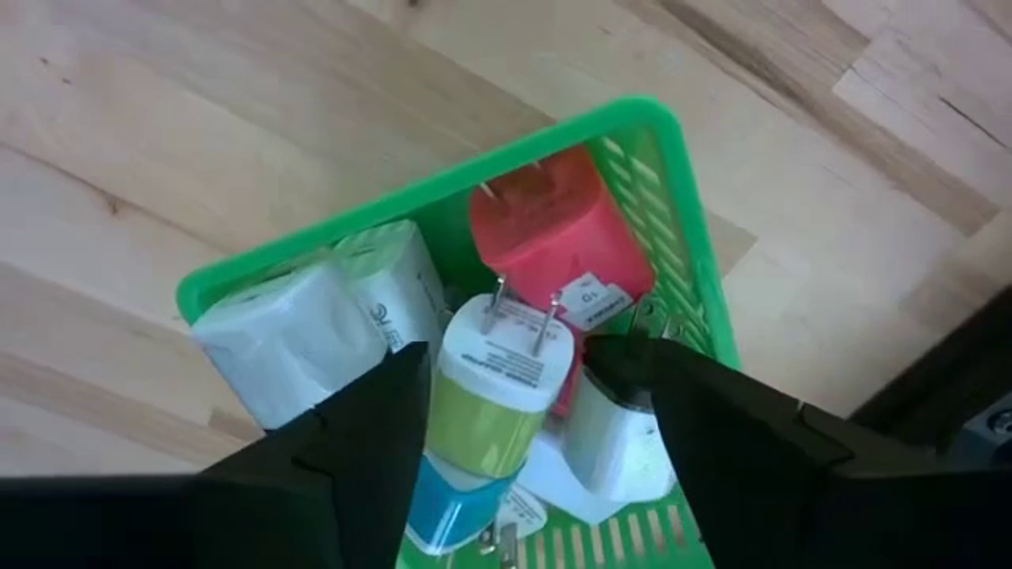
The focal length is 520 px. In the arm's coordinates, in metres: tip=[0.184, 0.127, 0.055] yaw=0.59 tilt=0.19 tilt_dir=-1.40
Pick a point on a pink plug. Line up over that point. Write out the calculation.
Pink plug: at (544, 229)
Going straight down, the gripper lands at: (552, 321)
Error right in the picture ≈ -0.004 m
Error up in the picture ≈ 0.022 m
Picture right, in the arm's axes = (cos(yaw), sin(yaw)) = (cos(0.59), sin(0.59)) = (0.831, 0.556)
Picture up, in the arm's axes = (-sin(yaw), cos(yaw)) = (-0.556, 0.831)
Move = error right × picture right + error up × picture up = -0.004 × (0.831, 0.556) + 0.022 × (-0.556, 0.831) = (-0.016, 0.016) m
Goal = tip + move = (0.184, 0.127) + (-0.016, 0.016) = (0.168, 0.143) m
Distance to move = √((-0.016)² + 0.016²) = 0.023 m
Lined up to begin with (within 0.02 m)? 0.023 ≥ 0.02, so no
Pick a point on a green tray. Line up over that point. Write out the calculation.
Green tray: at (680, 174)
Going straight down, the gripper lands at: (552, 321)
Error right in the picture ≈ 0.021 m
Error up in the picture ≈ 0.040 m
Picture right, in the arm's axes = (cos(yaw), sin(yaw)) = (cos(0.59), sin(0.59)) = (0.831, 0.556)
Picture up, in the arm's axes = (-sin(yaw), cos(yaw)) = (-0.556, 0.831)
Move = error right × picture right + error up × picture up = 0.021 × (0.831, 0.556) + 0.040 × (-0.556, 0.831) = (-0.005, 0.045) m
Goal = tip + move = (0.184, 0.127) + (-0.005, 0.045) = (0.179, 0.172) m
Distance to move = √((-0.005)² + 0.045²) = 0.045 m
Lined up to begin with (within 0.02 m)? 0.045 ≥ 0.02, so no
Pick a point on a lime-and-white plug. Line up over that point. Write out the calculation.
Lime-and-white plug: at (505, 394)
Going straight down, the gripper lands at: (552, 321)
Error right in the picture ≈ -0.011 m
Error up in the picture ≈ -0.009 m
Picture right, in the arm's axes = (cos(yaw), sin(yaw)) = (cos(0.59), sin(0.59)) = (0.831, 0.556)
Picture up, in the arm's axes = (-sin(yaw), cos(yaw)) = (-0.556, 0.831)
Move = error right × picture right + error up × picture up = -0.011 × (0.831, 0.556) + (-0.009) × (-0.556, 0.831) = (-0.004, -0.014) m
Goal = tip + move = (0.184, 0.127) + (-0.004, -0.014) = (0.180, 0.113) m
Distance to move = √((-0.004)² + (-0.014)²) = 0.015 m
Lined up to begin with (within 0.02 m)? 0.015 < 0.02, so yes
